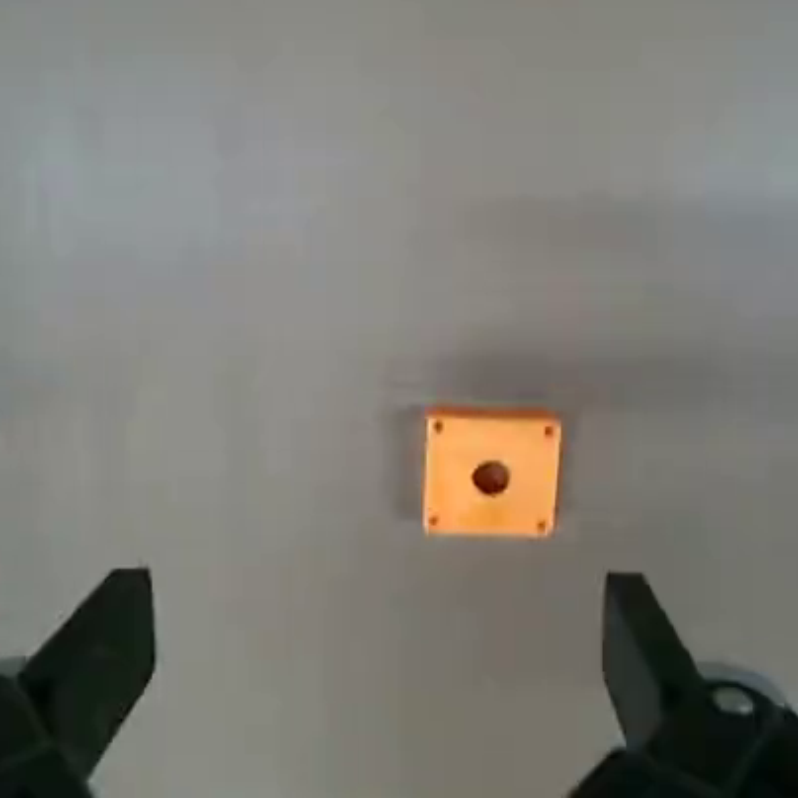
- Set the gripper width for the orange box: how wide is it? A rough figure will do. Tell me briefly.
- Approximately 0.08 m.
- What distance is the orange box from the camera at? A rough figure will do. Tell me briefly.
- Close to 0.46 m.
